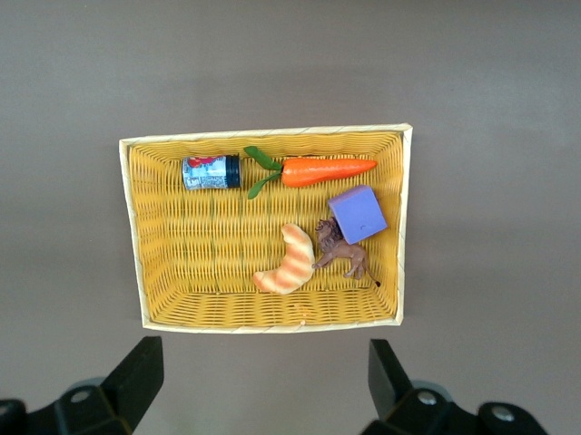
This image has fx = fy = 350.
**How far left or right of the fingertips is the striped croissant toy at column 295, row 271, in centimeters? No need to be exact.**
right by 2 centimeters

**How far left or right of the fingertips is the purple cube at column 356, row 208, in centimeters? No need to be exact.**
right by 10 centimeters

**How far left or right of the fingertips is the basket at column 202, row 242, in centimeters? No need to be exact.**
left by 13 centimeters

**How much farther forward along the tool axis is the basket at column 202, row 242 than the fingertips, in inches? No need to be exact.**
15 inches

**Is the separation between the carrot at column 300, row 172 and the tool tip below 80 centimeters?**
yes

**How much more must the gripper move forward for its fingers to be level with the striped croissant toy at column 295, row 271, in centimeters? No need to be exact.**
36 centimeters

